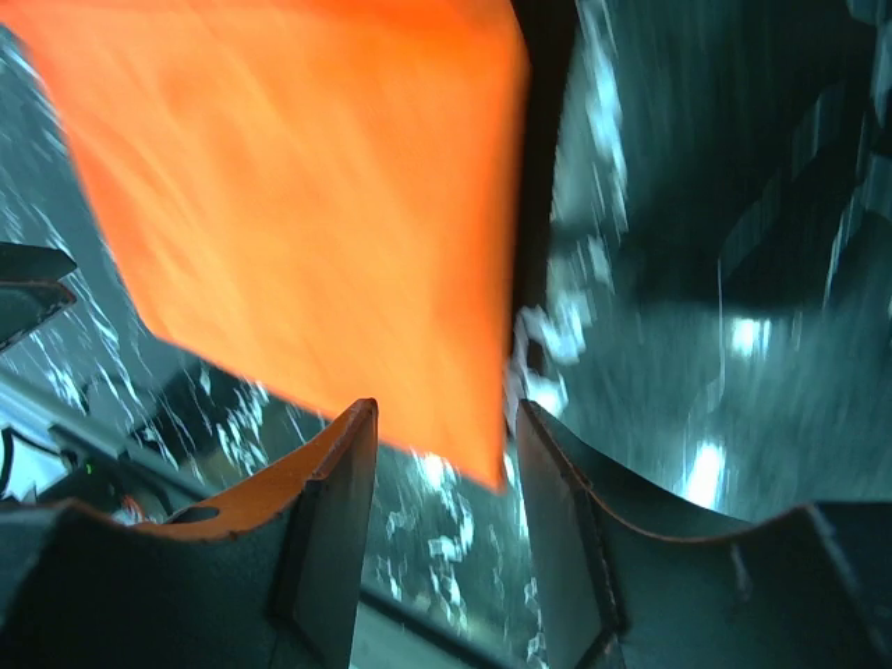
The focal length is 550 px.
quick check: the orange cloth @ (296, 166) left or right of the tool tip Left.
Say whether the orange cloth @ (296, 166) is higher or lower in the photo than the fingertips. Higher.
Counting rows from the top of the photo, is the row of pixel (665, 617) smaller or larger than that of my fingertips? Larger.
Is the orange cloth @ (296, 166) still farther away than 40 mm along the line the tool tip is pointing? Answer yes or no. Yes.
